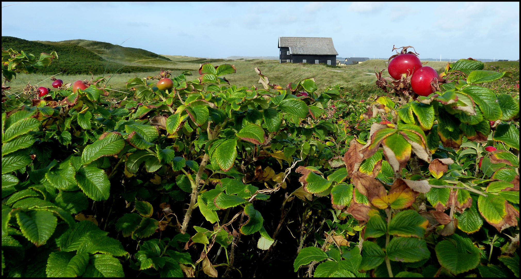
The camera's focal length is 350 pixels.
<question>What's the depth to the cluster of rose hips at pixel x=414, y=70? In centimeters, please. Number only.</question>
<answer>30.7</answer>
<question>With the gripper opened to 6 centimetres, will the serrated green leaf at pixel x=457, y=254 fit between the fingers?</question>
<answer>yes</answer>
<question>Measure longest side of the green leaf at pixel x=103, y=148. In centimeters, please. Number only.</question>
<answer>3.8</answer>
<question>What's the straight distance from the green leaf at pixel x=103, y=148 over to the cluster of rose hips at pixel x=414, y=70? In centimeters, please. Number only.</question>
<answer>27.4</answer>
